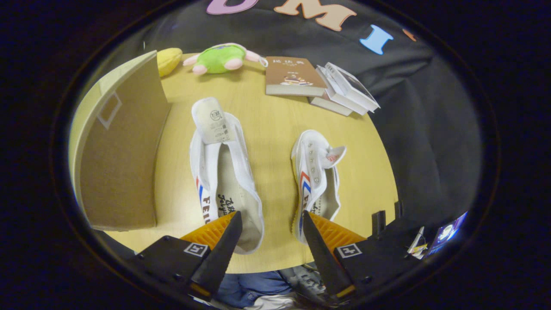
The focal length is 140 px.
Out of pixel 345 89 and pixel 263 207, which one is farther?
pixel 345 89

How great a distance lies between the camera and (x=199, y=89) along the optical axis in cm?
26.4

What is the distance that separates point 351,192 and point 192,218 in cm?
34.2

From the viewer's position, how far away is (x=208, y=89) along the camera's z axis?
0.906 feet

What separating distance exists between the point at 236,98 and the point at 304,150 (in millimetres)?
215

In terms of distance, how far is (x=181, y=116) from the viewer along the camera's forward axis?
0.741 feet

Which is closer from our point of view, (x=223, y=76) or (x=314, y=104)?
(x=223, y=76)

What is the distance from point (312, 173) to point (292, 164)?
0.074 m

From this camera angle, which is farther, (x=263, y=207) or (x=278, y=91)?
(x=278, y=91)

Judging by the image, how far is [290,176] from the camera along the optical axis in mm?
270

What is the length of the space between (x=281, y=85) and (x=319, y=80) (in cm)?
12.3

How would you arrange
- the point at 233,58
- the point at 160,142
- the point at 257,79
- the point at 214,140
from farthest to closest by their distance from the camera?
the point at 257,79 > the point at 233,58 > the point at 160,142 > the point at 214,140

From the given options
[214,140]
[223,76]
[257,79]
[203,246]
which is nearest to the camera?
[203,246]

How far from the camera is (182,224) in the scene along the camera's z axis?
16.6 centimetres

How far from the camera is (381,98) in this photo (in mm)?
708

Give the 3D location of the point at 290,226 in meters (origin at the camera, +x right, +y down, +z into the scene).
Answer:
(0.021, 0.135, 0.228)

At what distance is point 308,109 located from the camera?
370 millimetres

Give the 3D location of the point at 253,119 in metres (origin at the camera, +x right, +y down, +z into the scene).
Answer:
(-0.054, -0.101, 0.288)

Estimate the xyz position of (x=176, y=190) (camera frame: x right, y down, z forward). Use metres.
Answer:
(-0.166, 0.055, 0.182)

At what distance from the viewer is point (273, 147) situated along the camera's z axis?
281 mm

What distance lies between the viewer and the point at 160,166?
18.1 centimetres

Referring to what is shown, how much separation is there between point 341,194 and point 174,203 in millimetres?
333

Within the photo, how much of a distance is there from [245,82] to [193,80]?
148 millimetres
